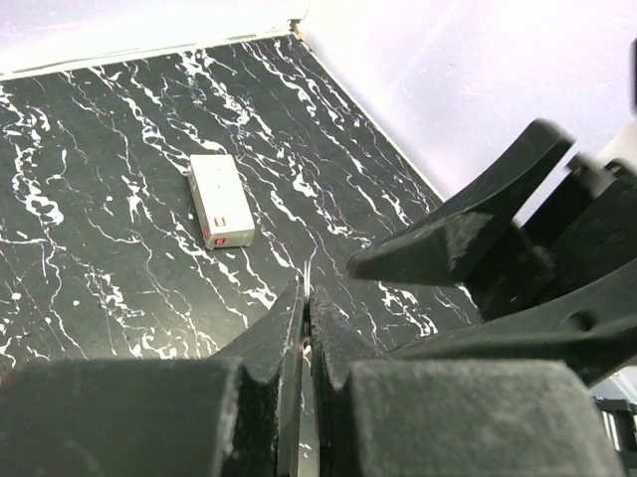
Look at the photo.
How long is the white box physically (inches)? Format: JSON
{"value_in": 5}
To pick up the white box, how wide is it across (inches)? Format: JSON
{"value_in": 2}
